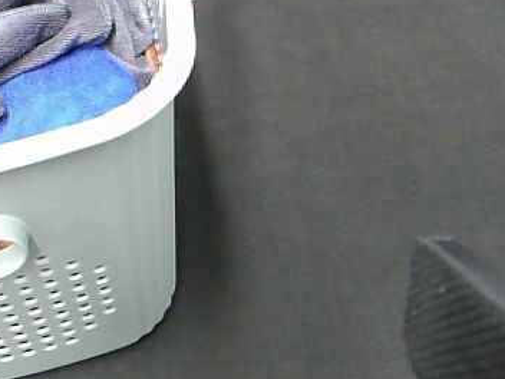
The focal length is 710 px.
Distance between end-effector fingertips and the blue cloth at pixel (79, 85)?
The gap is 29.9 centimeters.
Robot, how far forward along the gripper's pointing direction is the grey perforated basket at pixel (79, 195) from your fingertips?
Roughly 11.8 centimeters.
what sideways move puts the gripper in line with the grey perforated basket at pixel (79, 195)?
Should be 3.4 centimeters to the left.
